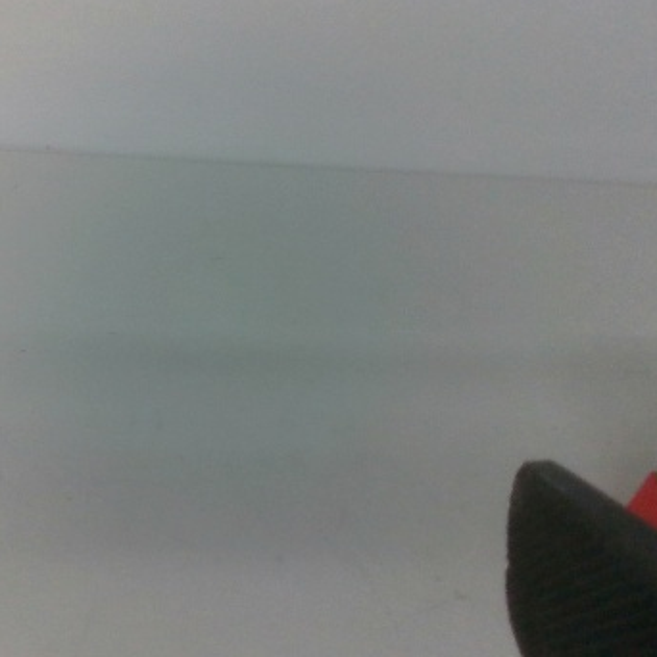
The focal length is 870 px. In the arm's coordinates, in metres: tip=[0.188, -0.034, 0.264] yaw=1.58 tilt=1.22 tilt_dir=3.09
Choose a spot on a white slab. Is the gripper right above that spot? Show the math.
White slab: at (244, 365)
Going straight down, the gripper lands: below the image
Gap right in the image ≈ 0.049 m
Gap up in the image ≈ 0.276 m
Image right, in the arm's axes = (cos(yaw), sin(yaw)) = (cos(1.58), sin(1.58)) = (-0.009, 1.000)
Image up, in the arm's axes = (-sin(yaw), cos(yaw)) = (-1.000, -0.009)
Move = gap right * image right + gap up * image up = 0.049 * (-0.009, 1.000) + 0.276 * (-1.000, -0.009) = (-0.276, 0.047) m
Target = tip + move = (0.188, -0.034) + (-0.276, 0.047) = (-0.088, 0.013) m
Distance to move = sqrt((-0.276)^2 + 0.047^2) = 0.280 m
Lined up (within 0.02 m)? 0.280 >= 0.02, so no
